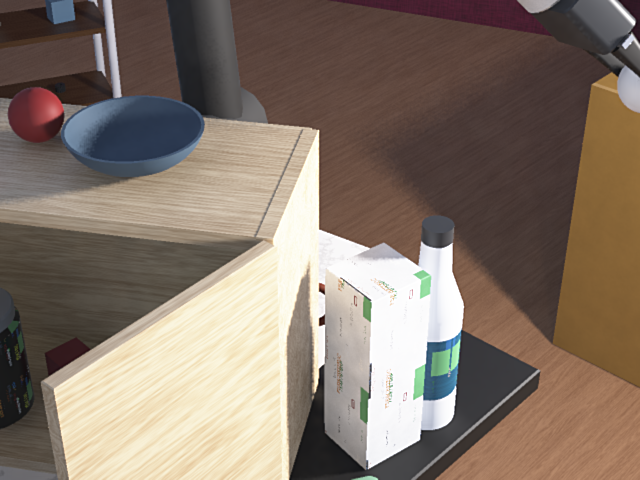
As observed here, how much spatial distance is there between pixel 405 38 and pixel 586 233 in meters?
1.743

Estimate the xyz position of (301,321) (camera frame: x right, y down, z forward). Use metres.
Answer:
(-0.017, 0.077, 1.063)

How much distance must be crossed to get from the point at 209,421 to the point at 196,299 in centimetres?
12.4

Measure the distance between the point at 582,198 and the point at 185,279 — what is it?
1.316 metres

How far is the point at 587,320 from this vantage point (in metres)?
2.420

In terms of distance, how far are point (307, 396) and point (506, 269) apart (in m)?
1.682

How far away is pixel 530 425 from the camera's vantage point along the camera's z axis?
2305 millimetres

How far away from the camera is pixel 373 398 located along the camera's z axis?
1055 mm

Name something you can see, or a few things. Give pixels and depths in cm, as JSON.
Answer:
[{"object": "box", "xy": [375, 353], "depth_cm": 102.5}]

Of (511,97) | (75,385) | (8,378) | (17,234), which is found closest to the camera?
(75,385)

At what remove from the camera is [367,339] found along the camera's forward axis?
1015 millimetres

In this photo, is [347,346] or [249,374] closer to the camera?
[249,374]

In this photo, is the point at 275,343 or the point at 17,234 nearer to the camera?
the point at 275,343

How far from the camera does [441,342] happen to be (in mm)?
1087

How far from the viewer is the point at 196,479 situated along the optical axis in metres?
0.916

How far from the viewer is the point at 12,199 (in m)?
0.939

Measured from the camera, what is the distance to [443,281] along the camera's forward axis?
106.4cm

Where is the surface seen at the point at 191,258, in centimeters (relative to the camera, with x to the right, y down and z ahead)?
(-13.1, 1.9, 115.1)
